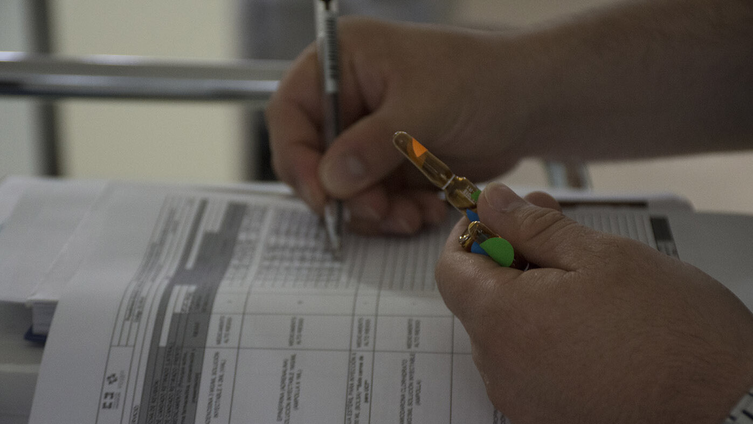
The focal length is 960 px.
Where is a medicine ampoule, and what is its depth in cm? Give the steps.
Position in the image: (440, 175)
Endpoints: (394, 133), (477, 215)
Apparent size = √((477 - 394)² + (215 - 133)²) = 117 px
Physical size ≈ 4.4 cm
Depth = focal length × physical size / apparent size = 960 × 4.4 / 117 = 36.1 cm
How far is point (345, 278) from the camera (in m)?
0.402
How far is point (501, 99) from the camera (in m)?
0.436
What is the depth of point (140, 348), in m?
0.371
